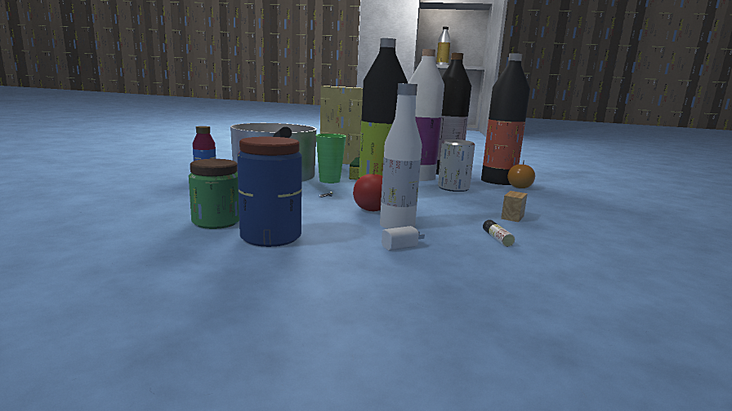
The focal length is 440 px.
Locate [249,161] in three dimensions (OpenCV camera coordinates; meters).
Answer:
(-0.155, -0.059, 0.578)

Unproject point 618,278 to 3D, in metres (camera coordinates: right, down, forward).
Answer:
(0.329, 0.095, 0.568)

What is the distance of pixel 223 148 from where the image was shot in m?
1.395

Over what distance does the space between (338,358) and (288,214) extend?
0.274 meters

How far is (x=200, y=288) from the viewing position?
0.487 metres

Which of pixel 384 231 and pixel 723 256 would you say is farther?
pixel 723 256

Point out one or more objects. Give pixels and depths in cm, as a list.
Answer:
- can (456,165): 96.7 cm
- battery (498,233): 67.0 cm
- bottle (428,112): 103.4 cm

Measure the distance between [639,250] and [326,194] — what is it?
552 millimetres

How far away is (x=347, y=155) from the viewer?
1.236 m

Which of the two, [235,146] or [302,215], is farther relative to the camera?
[235,146]

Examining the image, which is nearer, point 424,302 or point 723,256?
point 424,302

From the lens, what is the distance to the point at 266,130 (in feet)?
3.686

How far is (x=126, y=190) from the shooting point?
0.862m

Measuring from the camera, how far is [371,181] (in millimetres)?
774

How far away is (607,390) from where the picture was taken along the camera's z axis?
1.160 feet

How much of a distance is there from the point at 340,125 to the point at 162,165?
1.557ft

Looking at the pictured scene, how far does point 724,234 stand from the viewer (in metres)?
0.776

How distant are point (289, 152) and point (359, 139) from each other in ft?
2.113
